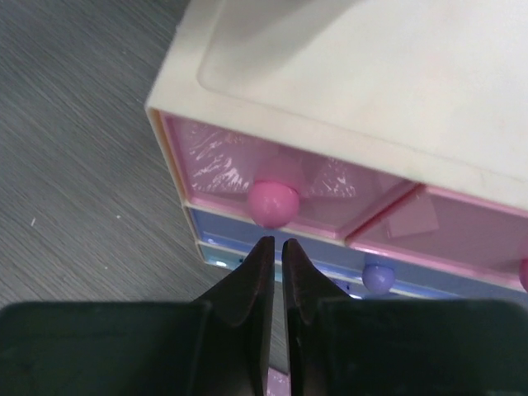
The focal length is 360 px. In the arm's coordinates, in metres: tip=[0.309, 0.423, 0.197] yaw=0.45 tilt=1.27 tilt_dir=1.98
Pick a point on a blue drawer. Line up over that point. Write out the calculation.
Blue drawer: pixel (230, 234)
Where the gripper would land: (276, 245)
Offset right in the image ≈ -0.020 m
Offset up in the image ≈ 0.022 m
Image right, in the arm's axes = (cos(yaw), sin(yaw)) = (cos(0.45), sin(0.45)) = (0.900, 0.435)
Image up, in the arm's axes = (-sin(yaw), cos(yaw)) = (-0.435, 0.900)
Move = offset right · image right + offset up · image up = -0.020 · (0.900, 0.435) + 0.022 · (-0.435, 0.900) = (-0.028, 0.011) m
Target = tip + move = (0.309, 0.423) + (-0.028, 0.011) = (0.281, 0.434) m
Distance to move = √((-0.028)² + 0.011²) = 0.030 m
Already lined up (within 0.02 m)? 0.030 ≥ 0.02, so no
